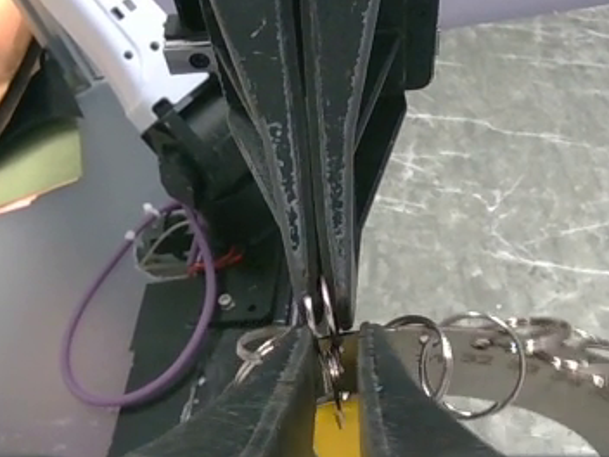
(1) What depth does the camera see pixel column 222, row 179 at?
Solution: approx. 48.7 cm
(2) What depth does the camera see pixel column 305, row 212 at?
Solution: approx. 14.8 cm
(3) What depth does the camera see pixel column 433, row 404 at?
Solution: approx. 9.6 cm
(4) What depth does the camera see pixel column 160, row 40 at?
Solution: approx. 46.4 cm
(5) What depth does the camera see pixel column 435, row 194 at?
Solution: approx. 56.2 cm
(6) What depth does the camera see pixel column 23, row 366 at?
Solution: approx. 55.8 cm
